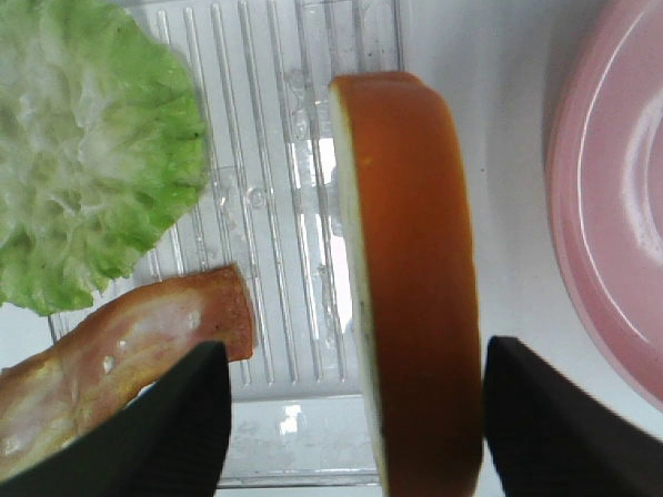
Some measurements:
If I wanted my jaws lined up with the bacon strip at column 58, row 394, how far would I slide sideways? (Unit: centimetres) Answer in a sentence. Relative to the jaws, the side-to-side position of the bacon strip at column 58, row 394 is 10 cm to the left.
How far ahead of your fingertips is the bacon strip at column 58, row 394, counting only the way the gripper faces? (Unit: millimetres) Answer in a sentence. To be level with the bacon strip at column 58, row 394, the gripper must still advance 61 mm.
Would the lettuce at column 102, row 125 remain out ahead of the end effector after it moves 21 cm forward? Nope.
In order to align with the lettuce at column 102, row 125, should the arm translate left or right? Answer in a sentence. To reach the lettuce at column 102, row 125, the hand has to go left.
